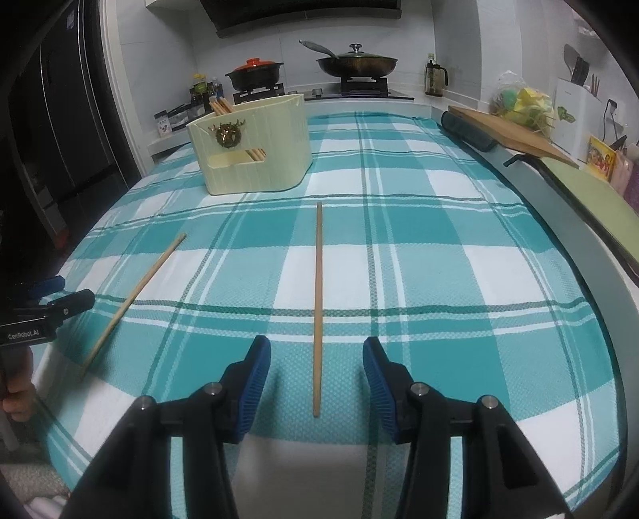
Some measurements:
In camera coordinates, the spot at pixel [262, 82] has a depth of 740 mm.
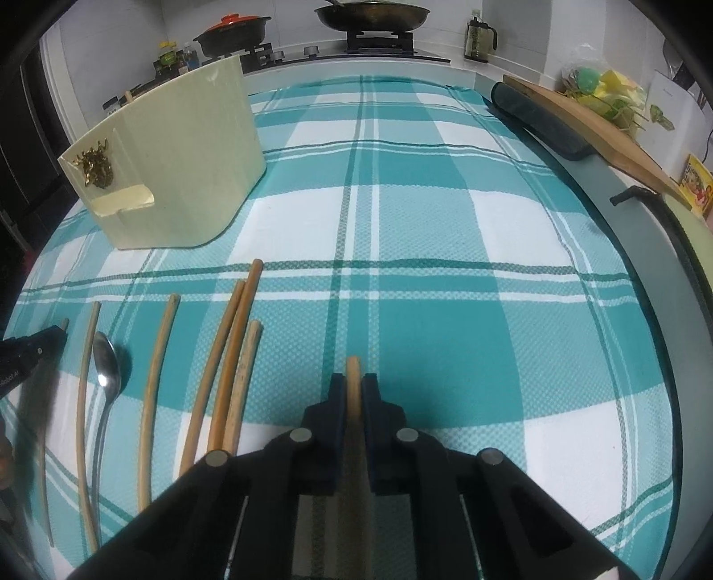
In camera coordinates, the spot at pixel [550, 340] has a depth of 127 mm.
